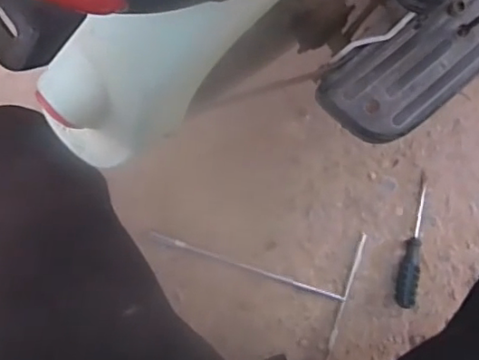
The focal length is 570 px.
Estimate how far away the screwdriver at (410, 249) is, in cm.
79.8
